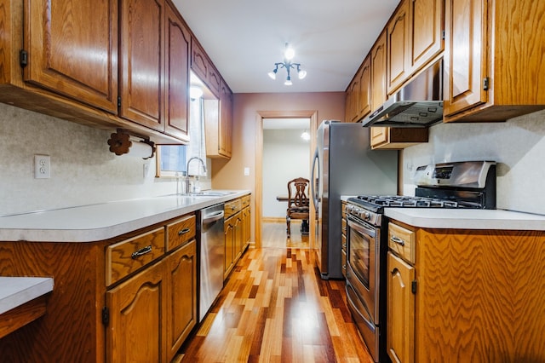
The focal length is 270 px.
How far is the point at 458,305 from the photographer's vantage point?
3.65ft

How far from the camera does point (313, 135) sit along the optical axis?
3857 millimetres

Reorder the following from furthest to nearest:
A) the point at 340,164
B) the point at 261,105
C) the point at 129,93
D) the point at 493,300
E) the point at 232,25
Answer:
the point at 261,105
the point at 340,164
the point at 232,25
the point at 129,93
the point at 493,300

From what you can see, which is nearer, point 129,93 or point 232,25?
point 129,93

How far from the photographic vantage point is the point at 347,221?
86.0 inches

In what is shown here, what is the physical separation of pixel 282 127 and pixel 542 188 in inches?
208

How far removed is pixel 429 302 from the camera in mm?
1122

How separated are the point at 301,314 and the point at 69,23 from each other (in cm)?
216

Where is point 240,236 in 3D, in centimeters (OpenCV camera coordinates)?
(-38, 65, 317)

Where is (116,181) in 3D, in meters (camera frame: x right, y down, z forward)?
(-1.06, 0.00, 1.82)

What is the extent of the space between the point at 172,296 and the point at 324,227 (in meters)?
1.73

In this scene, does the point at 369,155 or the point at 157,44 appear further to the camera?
the point at 369,155

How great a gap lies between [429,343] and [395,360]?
299 mm

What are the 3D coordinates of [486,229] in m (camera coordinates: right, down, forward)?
(0.88, 0.20, 1.10)

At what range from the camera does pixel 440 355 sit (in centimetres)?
111

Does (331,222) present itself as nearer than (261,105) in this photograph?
Yes

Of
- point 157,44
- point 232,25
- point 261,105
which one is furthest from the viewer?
point 261,105

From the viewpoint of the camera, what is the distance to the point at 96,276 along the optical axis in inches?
34.1

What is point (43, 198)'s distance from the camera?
4.20ft

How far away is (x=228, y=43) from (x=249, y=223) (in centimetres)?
228

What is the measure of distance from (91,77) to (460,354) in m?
1.97

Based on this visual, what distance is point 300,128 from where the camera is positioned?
6.32 meters

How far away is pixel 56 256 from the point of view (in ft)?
2.84
